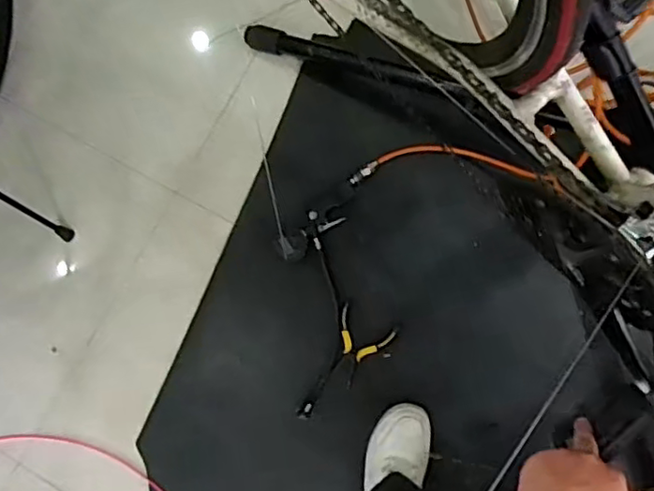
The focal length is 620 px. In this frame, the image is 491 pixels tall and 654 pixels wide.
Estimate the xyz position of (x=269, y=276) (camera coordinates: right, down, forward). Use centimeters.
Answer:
(-12.0, 6.6, 128.5)

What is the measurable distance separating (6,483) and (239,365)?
1.733ft

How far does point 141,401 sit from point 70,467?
0.706 ft

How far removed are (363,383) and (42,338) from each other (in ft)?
2.159

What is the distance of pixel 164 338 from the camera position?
1265mm

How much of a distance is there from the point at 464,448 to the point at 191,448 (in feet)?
1.728

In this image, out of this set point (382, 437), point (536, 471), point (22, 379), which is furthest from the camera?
point (22, 379)

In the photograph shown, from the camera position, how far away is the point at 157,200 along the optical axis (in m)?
1.291

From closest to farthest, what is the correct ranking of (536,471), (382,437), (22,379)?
1. (536,471)
2. (382,437)
3. (22,379)

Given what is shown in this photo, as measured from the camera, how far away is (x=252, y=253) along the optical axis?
1.282 metres

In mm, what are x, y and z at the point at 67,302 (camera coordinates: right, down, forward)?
(-540, 118, 1283)

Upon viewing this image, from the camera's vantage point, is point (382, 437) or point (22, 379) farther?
point (22, 379)

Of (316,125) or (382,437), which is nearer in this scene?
(382,437)

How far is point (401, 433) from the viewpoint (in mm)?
1100

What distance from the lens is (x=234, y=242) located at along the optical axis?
4.194 ft

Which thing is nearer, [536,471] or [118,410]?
[536,471]

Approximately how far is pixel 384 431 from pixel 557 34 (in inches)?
33.81

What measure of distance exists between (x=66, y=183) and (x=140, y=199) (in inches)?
6.88

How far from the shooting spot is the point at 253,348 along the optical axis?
1.276 metres

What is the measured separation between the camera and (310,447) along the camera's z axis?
1.220 m

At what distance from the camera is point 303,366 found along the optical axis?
1.257 meters

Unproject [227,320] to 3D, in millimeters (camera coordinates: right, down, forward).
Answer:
(-208, 157, 1284)

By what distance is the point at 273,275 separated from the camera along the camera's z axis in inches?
50.53
